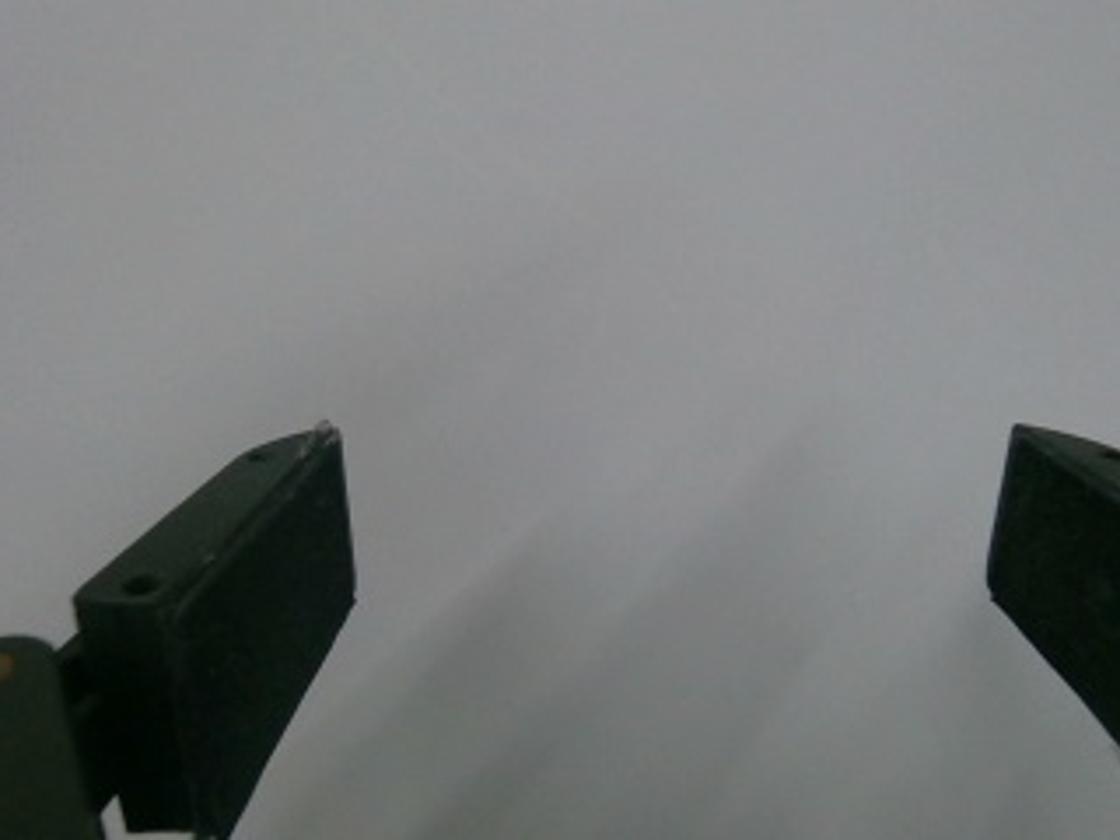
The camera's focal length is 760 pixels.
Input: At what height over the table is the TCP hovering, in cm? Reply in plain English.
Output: To bring its tips level with the table, the hand must descend 2.6cm.
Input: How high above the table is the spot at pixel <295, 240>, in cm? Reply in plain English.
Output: Relative to the table, the height of the spot at pixel <295, 240> is 0.0cm.
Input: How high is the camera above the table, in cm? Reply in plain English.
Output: The lens's height over the table is 12.9cm.
